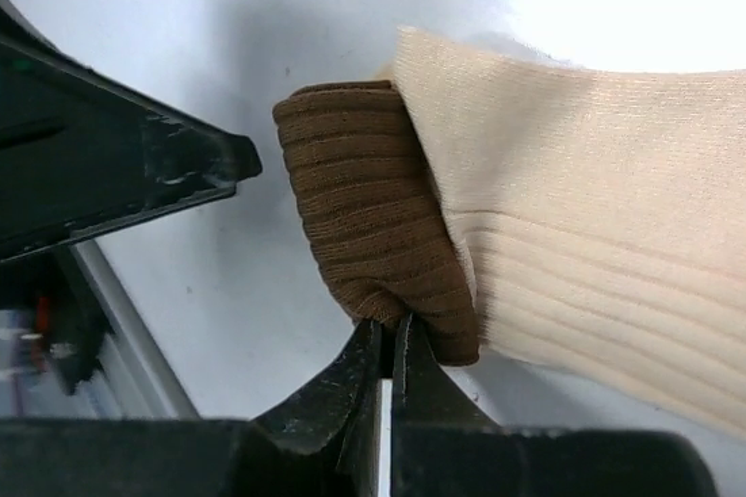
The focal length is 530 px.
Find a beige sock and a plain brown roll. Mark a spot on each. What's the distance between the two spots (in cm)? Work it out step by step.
Beige sock: at (641, 220), depth ≈ 12.7 cm
Plain brown roll: at (355, 161), depth ≈ 14.0 cm
Offset in the image plane ≈ 7.2 cm
Depth offset = 14.0 - 12.7 = 1.3 cm
Total distance = √(offset in the image plane² + depth offset²) = √(7.2² + 1.3²) = 7.3 cm
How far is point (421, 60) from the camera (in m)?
0.143
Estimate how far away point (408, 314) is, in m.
0.140
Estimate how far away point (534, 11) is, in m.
0.142
